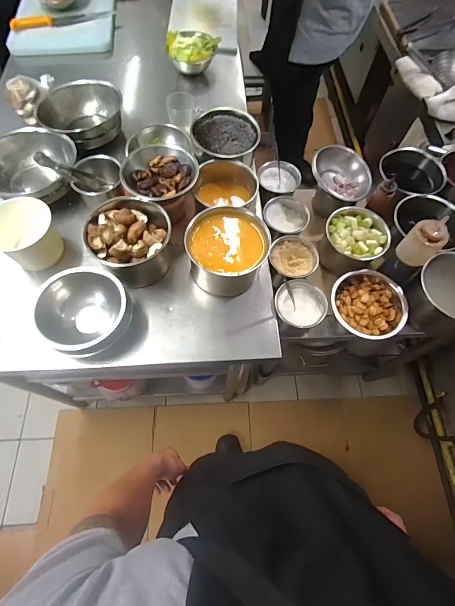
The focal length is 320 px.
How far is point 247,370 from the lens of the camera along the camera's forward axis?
1.35 meters

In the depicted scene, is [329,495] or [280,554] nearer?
[280,554]

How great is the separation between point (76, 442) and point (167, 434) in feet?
1.27

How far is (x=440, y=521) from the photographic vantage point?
1.19 meters

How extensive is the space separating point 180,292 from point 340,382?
3.522 ft

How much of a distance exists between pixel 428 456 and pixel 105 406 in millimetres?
1383

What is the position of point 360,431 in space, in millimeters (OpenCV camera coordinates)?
(585, 569, 1401)

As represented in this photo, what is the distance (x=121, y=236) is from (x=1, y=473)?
125.3 cm

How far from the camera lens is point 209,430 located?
1403 millimetres

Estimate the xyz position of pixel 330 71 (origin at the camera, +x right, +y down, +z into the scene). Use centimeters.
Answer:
(70.8, -159.4, 218.4)

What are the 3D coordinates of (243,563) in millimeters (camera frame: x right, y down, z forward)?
(11, 177, 216)

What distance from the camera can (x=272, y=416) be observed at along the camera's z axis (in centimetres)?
144.0

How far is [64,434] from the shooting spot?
1.36 metres

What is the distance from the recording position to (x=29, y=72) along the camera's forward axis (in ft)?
3.73

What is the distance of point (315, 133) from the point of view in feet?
6.98

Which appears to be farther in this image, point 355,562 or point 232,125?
point 232,125

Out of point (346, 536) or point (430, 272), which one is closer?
point (346, 536)

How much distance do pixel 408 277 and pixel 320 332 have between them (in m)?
0.26

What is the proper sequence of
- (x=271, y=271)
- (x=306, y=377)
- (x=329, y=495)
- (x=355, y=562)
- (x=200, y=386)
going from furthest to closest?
(x=306, y=377) > (x=200, y=386) > (x=271, y=271) > (x=329, y=495) > (x=355, y=562)

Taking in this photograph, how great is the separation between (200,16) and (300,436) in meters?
1.74

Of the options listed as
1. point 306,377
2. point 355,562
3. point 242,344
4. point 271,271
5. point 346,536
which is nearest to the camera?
point 355,562

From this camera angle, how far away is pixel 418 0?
4.938ft

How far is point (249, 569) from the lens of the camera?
21.2 centimetres
